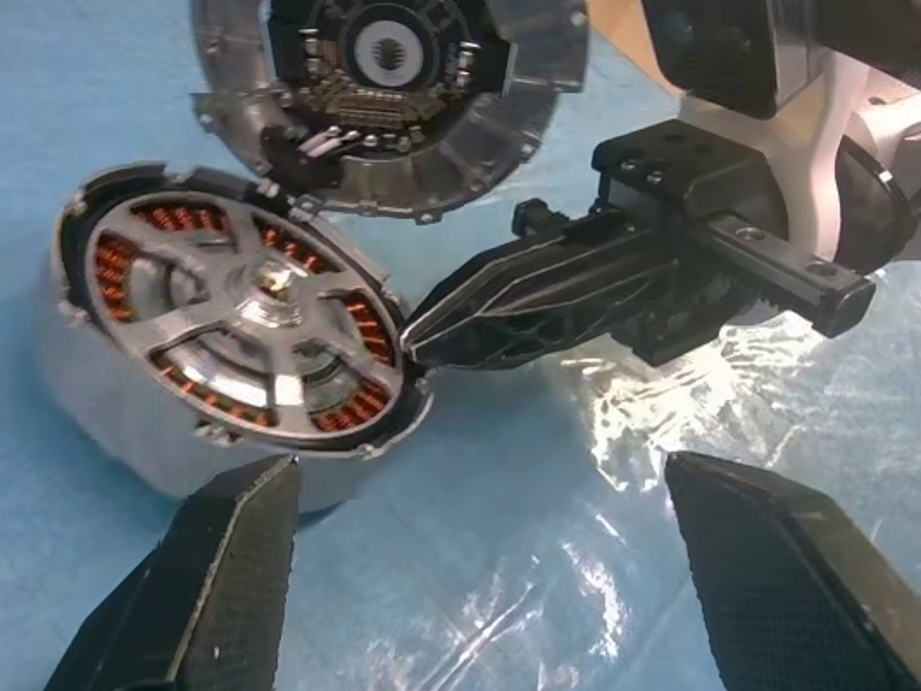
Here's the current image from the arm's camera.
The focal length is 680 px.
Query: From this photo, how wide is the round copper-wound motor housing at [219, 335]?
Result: 9.0 cm.
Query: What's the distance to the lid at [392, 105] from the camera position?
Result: 16.2 cm.
